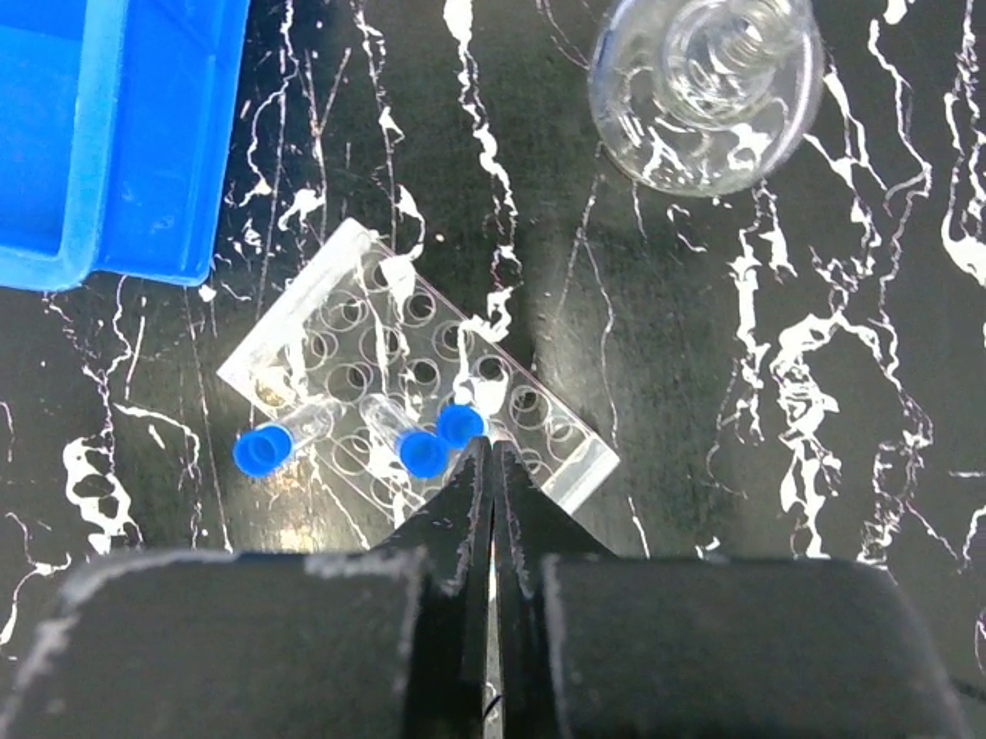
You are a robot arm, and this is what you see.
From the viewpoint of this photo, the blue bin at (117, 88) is 15.9 cm away.
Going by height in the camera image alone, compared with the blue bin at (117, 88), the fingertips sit lower.
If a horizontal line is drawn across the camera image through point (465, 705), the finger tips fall above it.
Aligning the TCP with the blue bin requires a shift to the left.
